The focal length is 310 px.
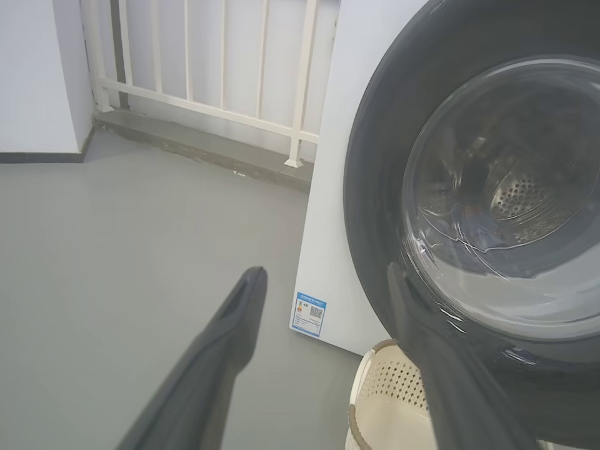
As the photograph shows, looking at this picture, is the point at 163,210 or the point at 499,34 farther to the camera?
the point at 163,210

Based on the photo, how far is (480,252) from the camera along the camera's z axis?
48.1 cm

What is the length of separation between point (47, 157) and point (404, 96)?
1367mm

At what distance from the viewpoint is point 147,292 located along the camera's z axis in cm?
75.0

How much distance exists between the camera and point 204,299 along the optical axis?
0.756 meters

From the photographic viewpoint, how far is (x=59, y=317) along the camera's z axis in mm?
668

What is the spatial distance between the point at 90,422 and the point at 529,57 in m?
0.813

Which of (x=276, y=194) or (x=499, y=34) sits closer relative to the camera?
(x=499, y=34)

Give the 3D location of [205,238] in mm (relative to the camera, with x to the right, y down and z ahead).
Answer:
(-279, 40, 943)

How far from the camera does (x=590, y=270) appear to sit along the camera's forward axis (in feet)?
1.355

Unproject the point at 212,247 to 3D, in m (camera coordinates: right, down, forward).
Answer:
(-0.250, 0.066, 0.913)

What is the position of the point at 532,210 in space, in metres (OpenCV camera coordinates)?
(0.357, -0.021, 0.426)

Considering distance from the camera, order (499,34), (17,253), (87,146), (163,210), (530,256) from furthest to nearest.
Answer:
(87,146), (163,210), (17,253), (530,256), (499,34)

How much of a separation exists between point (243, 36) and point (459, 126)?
38.72 inches

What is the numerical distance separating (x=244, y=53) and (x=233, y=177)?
1.550 feet

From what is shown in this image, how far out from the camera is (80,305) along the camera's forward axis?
2.296 feet

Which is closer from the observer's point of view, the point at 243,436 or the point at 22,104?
the point at 243,436

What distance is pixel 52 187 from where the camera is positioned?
1102mm

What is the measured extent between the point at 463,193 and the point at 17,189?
133.8 centimetres

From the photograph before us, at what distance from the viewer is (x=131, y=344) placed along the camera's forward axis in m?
0.632

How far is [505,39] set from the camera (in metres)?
0.330

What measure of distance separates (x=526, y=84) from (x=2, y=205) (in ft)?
4.439

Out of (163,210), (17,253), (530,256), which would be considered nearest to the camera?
(530,256)
